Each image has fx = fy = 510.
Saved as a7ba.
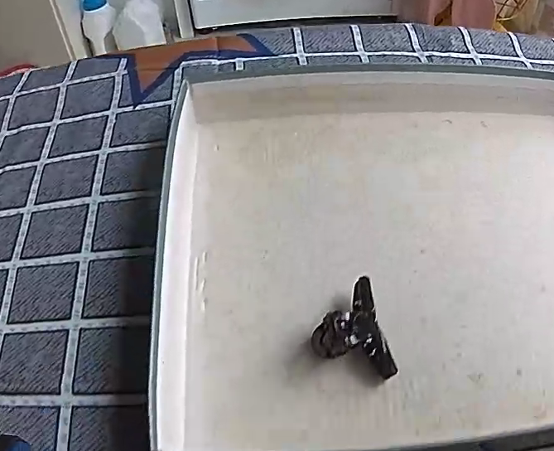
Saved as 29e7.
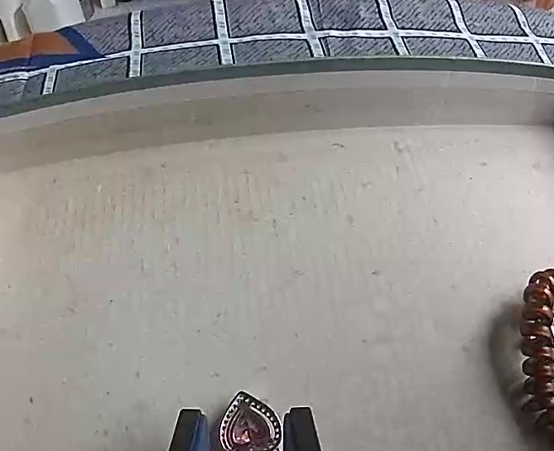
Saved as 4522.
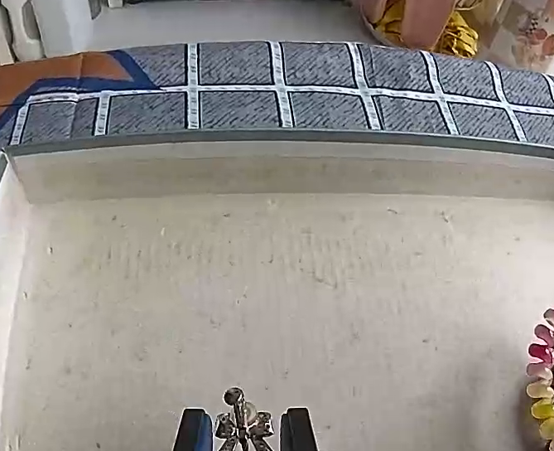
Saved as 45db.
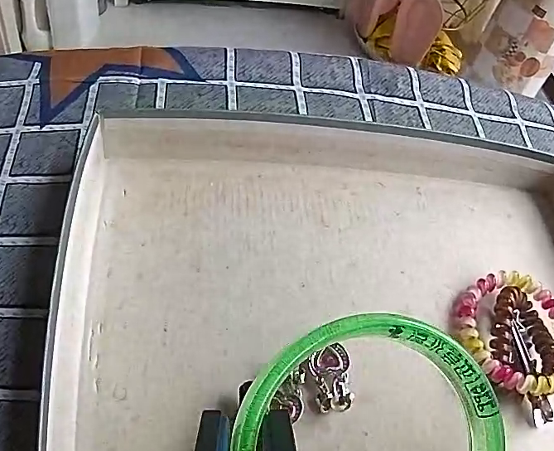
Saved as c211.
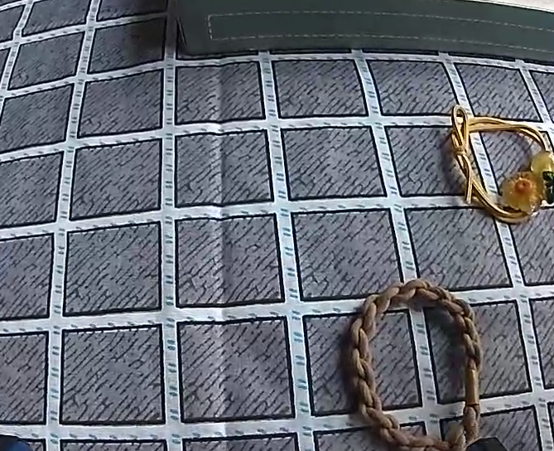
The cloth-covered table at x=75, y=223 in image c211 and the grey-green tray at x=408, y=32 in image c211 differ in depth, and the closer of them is the cloth-covered table.
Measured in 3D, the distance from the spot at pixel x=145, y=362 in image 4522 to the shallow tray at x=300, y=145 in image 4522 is 9.7 cm.
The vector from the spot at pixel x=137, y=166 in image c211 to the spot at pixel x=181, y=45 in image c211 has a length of 7.0 cm.
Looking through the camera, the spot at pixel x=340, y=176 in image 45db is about 28.5 cm away.
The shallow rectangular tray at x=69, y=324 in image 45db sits 19.6 cm from the camera.
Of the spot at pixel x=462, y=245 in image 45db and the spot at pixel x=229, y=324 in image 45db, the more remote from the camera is the spot at pixel x=462, y=245 in image 45db.
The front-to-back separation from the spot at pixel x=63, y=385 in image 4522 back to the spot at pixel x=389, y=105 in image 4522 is 9.3 cm.
